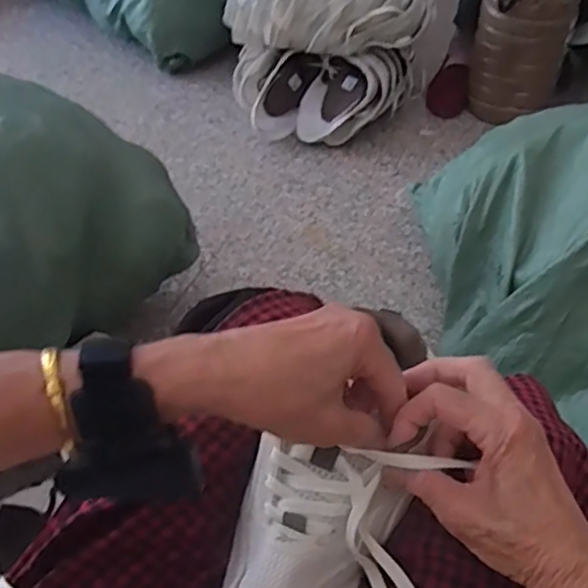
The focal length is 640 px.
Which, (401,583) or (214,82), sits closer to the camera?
(401,583)

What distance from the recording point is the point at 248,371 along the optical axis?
30.9 centimetres

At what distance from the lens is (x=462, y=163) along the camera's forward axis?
108.0 centimetres

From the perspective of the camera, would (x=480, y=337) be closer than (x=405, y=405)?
No

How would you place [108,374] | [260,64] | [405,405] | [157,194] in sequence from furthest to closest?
1. [260,64]
2. [157,194]
3. [405,405]
4. [108,374]

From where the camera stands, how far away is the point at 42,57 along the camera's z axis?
5.242 ft

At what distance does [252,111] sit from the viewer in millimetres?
1369

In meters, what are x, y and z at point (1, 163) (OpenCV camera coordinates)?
(-0.299, -0.131, 0.697)

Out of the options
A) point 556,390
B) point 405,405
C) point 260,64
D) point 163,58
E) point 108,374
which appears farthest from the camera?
point 163,58

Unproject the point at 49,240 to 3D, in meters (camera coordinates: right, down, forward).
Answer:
(-0.264, -0.055, 0.724)

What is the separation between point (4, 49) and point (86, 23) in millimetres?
214

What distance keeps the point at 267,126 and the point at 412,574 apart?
45.53 inches

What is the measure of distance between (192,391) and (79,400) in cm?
5.0

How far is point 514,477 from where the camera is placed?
1.033 feet

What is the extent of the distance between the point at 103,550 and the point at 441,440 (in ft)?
0.72

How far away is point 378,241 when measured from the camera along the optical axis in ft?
3.92

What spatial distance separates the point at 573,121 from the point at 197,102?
889mm

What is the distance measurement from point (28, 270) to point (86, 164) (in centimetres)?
14.3

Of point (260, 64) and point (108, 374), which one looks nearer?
point (108, 374)

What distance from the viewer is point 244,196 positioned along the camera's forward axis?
128.1 cm

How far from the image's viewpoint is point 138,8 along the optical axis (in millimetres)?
1471

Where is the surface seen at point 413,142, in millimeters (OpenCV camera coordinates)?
(263, -323, 1413)

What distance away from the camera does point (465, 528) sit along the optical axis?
1.064ft
